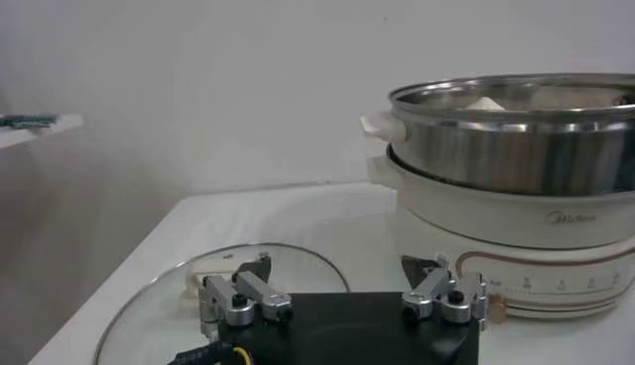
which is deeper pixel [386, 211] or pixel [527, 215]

Of pixel [386, 211] and pixel [527, 215], the one sitting further away is pixel [386, 211].

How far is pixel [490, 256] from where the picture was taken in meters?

The camera's distance to pixel [490, 256] comes out to 0.318 m.

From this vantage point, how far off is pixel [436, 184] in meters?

The camera sees pixel [436, 184] at a depth of 0.329 m.

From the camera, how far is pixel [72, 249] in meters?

Pixel [72, 249] lies at roughly 0.815 m from the camera.

